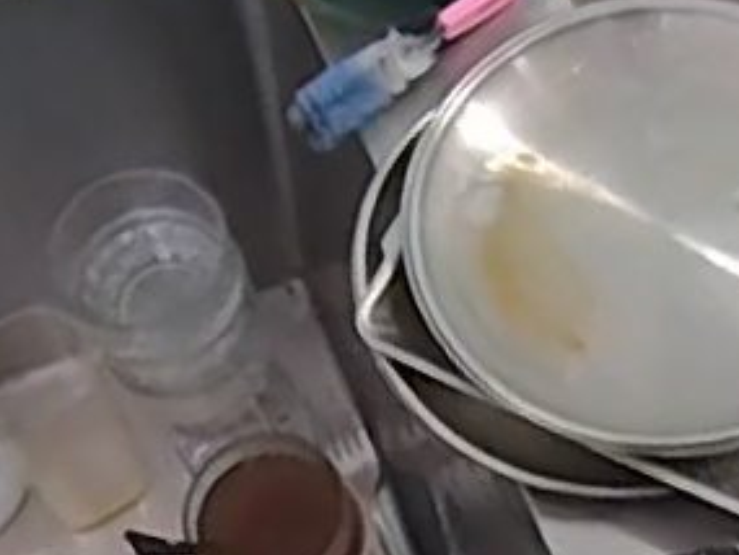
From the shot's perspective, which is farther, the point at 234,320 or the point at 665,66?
the point at 234,320

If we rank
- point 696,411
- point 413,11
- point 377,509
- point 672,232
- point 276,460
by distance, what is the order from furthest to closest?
point 377,509 > point 276,460 > point 413,11 > point 672,232 > point 696,411

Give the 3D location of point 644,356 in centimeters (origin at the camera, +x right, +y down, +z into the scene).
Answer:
(9.0, 2.6, 47.8)

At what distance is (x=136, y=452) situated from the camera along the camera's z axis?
0.81 meters

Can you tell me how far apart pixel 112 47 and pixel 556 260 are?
36.8 centimetres

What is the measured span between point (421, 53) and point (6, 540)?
392mm

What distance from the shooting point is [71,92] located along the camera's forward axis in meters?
0.79

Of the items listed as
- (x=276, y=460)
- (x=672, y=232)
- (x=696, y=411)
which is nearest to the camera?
(x=696, y=411)

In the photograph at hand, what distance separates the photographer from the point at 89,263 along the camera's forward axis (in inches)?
28.73

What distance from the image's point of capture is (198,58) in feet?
2.56

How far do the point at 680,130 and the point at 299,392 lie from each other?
0.34 metres

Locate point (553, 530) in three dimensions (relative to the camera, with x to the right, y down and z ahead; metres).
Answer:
(0.060, 0.082, 0.474)

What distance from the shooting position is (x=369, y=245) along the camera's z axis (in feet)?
1.68

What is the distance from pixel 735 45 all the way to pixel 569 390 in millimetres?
137

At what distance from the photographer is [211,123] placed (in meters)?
0.78

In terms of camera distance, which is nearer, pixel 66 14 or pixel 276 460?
pixel 276 460

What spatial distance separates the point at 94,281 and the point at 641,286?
1.083 ft

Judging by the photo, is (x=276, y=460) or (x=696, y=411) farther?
(x=276, y=460)

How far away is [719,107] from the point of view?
509 millimetres

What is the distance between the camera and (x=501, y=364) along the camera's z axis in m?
0.47

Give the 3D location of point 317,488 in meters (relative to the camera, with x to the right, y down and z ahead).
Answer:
(-0.024, 0.098, 0.681)

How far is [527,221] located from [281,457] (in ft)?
0.75

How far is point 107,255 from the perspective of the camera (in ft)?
2.43
